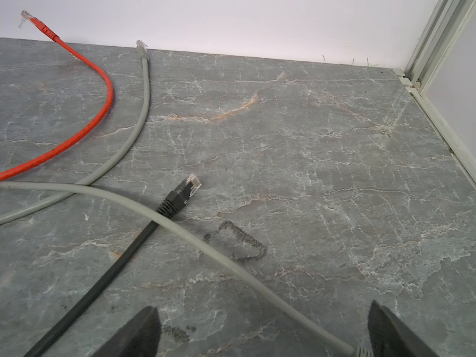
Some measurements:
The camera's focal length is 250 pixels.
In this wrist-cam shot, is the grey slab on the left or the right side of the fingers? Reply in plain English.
The grey slab? right.
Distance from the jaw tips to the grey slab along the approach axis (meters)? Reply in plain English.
About 0.128 meters along the axis.
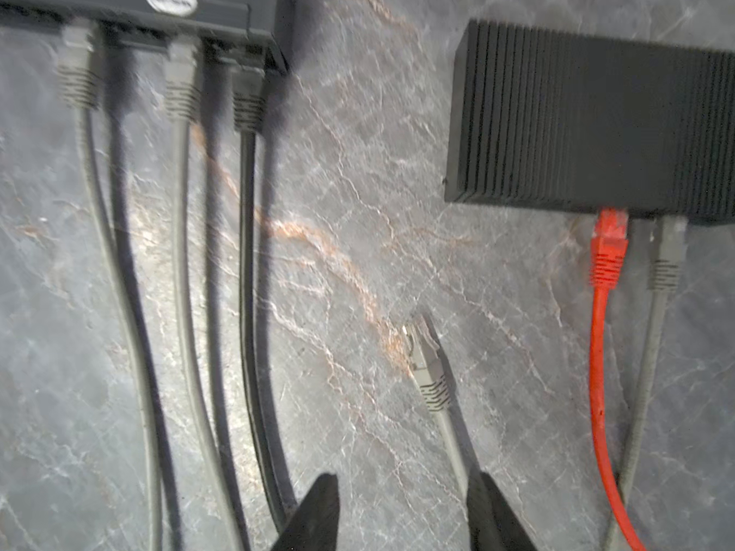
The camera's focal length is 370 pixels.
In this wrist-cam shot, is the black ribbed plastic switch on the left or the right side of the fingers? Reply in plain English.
The black ribbed plastic switch? right.
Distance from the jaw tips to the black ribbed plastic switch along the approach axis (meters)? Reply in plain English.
About 0.106 meters along the axis.
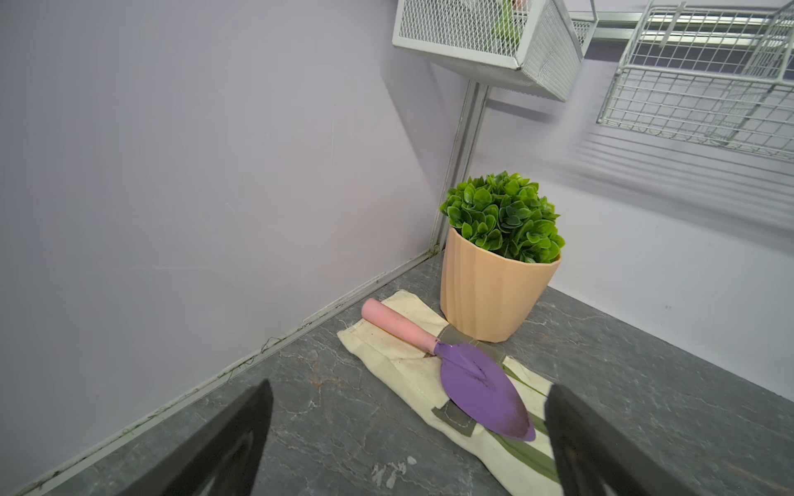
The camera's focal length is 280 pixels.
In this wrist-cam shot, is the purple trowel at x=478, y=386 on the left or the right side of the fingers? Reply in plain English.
The purple trowel? right.
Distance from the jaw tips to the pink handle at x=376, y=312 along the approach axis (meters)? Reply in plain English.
About 0.202 meters along the axis.
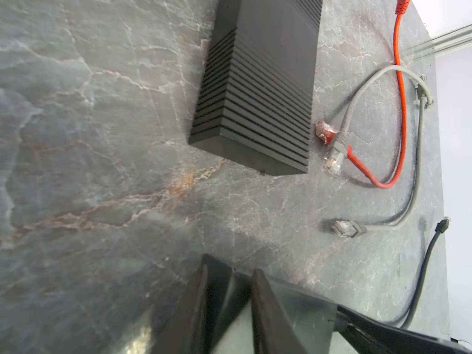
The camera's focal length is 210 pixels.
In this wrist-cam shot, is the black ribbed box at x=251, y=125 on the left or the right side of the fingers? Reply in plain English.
The black ribbed box? right.
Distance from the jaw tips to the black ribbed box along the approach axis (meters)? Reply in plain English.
About 0.035 meters along the axis.
